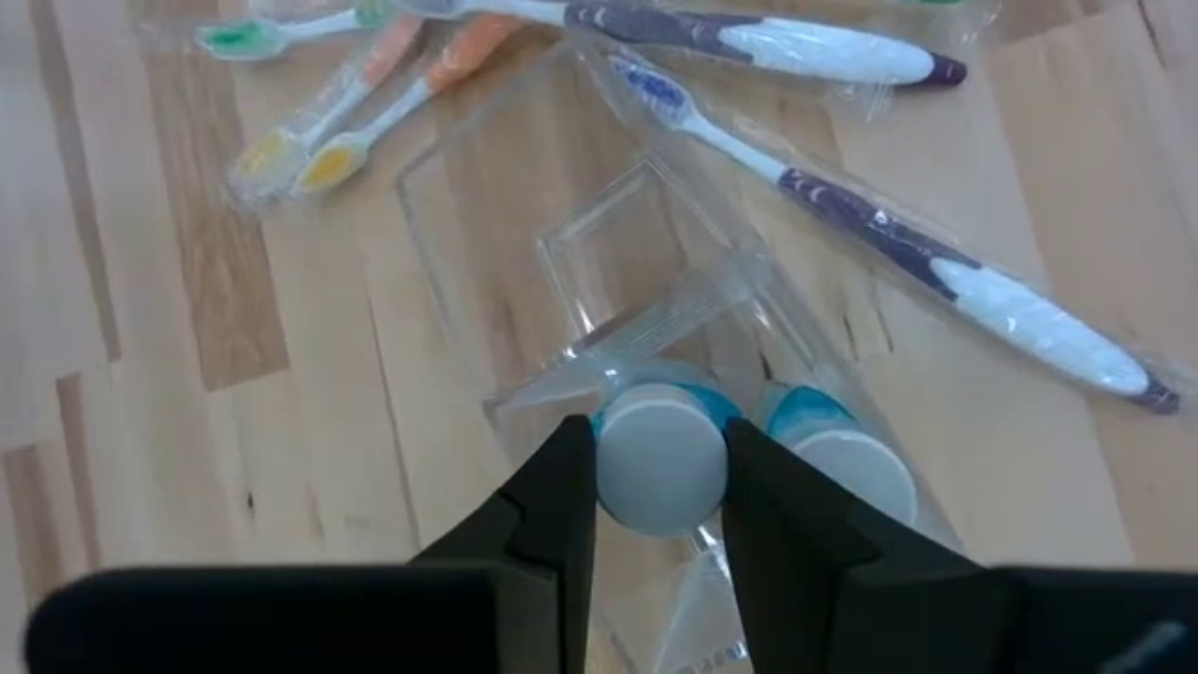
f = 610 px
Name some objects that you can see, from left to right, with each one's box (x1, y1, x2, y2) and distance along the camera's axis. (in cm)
- green toothbrush: [195, 0, 393, 62]; 24.0 cm
- orange toothbrush: [230, 15, 423, 202]; 24.8 cm
- orange toothbrush: [292, 15, 522, 195]; 22.8 cm
- purple white toothbrush: [389, 0, 966, 86]; 17.8 cm
- clear plastic tray: [397, 37, 902, 653]; 21.1 cm
- purple white toothbrush: [610, 56, 1181, 416]; 16.4 cm

